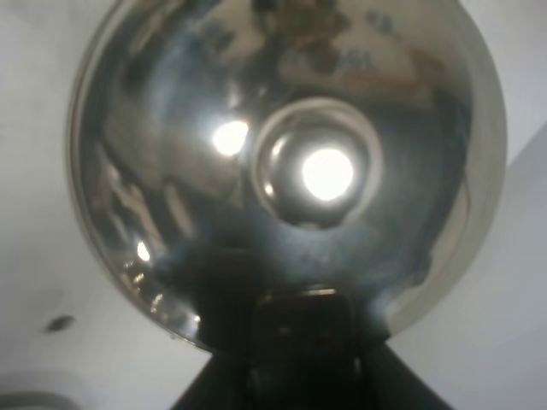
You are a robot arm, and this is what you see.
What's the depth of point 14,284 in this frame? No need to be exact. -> approximately 215 mm
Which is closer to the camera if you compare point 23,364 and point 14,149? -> point 14,149
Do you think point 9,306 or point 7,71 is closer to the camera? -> point 7,71
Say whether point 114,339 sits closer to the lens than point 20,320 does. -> no
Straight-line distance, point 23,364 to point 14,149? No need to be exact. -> approximately 117 mm
